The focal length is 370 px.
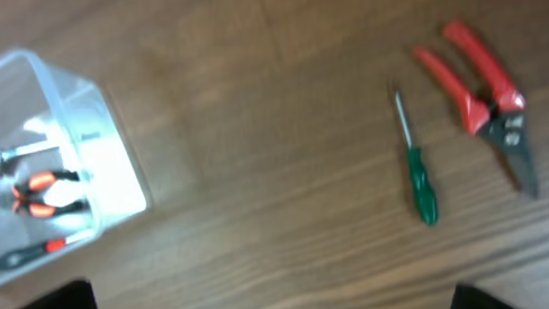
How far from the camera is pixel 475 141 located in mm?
337

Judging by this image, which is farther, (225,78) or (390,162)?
(225,78)

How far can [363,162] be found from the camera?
0.358m

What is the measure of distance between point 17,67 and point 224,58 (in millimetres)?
263

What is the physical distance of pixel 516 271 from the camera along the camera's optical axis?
33.1 centimetres

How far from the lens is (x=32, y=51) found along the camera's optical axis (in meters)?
0.434

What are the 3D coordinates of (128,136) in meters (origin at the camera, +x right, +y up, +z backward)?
(-0.163, 0.020, -0.408)

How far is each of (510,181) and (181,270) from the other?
0.340 metres

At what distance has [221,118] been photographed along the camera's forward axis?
387 millimetres

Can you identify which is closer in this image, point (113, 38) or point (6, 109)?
point (113, 38)

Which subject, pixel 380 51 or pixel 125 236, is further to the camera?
pixel 125 236

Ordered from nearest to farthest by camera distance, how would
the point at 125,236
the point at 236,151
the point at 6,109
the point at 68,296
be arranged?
the point at 68,296, the point at 236,151, the point at 125,236, the point at 6,109

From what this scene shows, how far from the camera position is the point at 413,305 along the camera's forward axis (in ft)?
1.145

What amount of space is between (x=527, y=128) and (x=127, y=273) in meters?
0.434

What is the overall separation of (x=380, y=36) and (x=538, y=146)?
0.174 metres

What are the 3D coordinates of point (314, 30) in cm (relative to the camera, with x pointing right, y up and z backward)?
(4.0, 12.3, -36.7)

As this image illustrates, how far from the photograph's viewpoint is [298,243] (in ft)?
1.218

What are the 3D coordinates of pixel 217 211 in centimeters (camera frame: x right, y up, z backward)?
(-6.1, -6.1, -38.8)

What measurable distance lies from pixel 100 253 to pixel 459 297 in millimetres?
418

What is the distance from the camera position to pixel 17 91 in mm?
438

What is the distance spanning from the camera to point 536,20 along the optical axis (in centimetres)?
32.7

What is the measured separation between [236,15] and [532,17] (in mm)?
276

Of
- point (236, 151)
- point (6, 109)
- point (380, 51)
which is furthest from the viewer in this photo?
point (6, 109)
